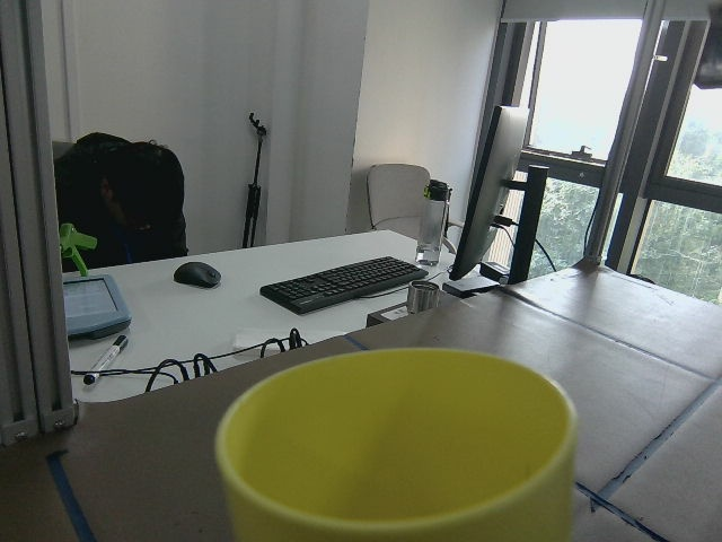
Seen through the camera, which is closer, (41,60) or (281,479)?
(281,479)

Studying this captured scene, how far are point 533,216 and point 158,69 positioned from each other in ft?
6.157

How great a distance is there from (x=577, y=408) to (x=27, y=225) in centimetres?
63.4

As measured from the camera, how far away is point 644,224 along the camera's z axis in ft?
8.277

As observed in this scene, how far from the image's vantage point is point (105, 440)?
1.690 feet

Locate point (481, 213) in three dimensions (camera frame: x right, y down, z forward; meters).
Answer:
(0.220, -0.110, 0.964)

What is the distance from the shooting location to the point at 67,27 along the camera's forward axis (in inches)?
79.01

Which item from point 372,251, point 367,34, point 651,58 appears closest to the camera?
point 651,58

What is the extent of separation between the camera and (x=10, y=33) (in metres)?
0.393

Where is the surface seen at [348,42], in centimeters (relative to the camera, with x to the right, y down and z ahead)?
(-5.6, -96.0, 217.5)

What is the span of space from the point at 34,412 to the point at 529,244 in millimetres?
952

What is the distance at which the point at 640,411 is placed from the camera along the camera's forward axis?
674 millimetres

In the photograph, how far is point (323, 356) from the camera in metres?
0.724

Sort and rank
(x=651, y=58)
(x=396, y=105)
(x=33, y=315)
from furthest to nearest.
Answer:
(x=396, y=105)
(x=651, y=58)
(x=33, y=315)

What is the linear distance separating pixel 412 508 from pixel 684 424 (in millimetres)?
646

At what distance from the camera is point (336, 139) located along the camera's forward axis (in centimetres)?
231.9

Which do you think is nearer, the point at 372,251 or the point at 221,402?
the point at 221,402

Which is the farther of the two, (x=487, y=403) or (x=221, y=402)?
(x=221, y=402)

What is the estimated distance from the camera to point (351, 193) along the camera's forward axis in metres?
2.340

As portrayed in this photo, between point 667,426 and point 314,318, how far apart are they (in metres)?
0.638

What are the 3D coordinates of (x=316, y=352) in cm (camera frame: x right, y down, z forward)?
(-6.3, 11.0, 73.2)

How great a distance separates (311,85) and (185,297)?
154.8 cm

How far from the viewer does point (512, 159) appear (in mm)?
1098
